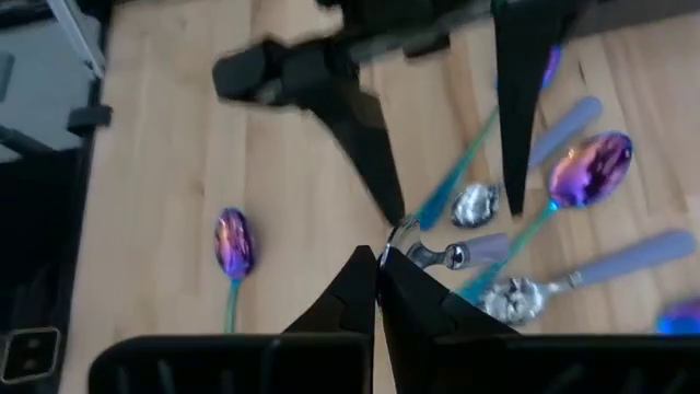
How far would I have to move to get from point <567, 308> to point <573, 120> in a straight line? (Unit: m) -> Roughly 0.154 metres
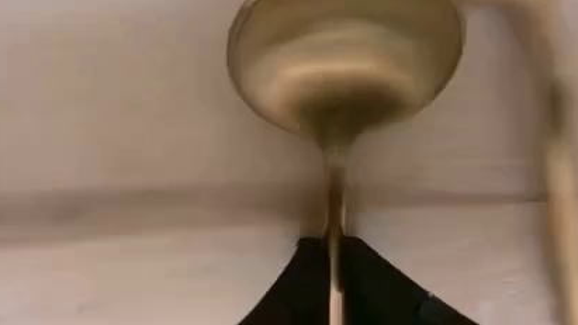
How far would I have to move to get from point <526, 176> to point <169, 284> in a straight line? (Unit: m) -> Roughly 0.085 metres
